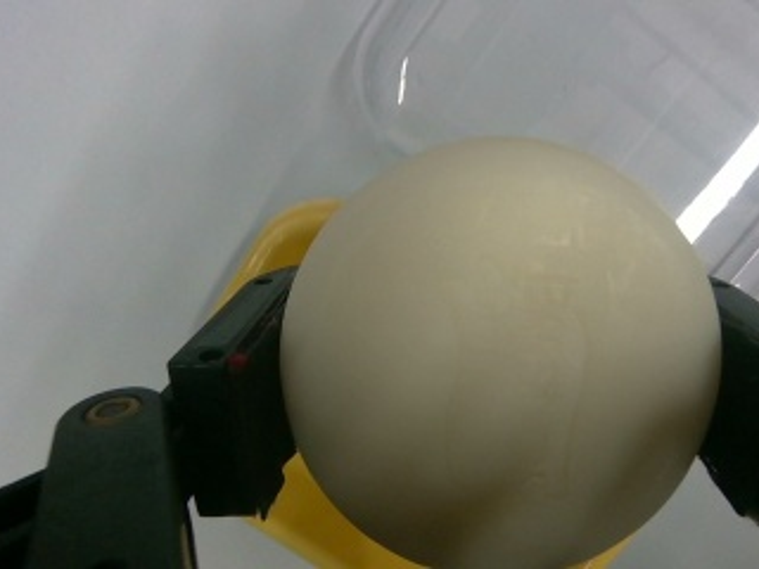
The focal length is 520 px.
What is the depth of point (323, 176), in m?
0.16
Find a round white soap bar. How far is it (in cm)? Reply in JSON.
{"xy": [501, 325], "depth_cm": 7.0}
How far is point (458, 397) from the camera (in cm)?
7.1
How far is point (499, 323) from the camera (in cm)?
7.0
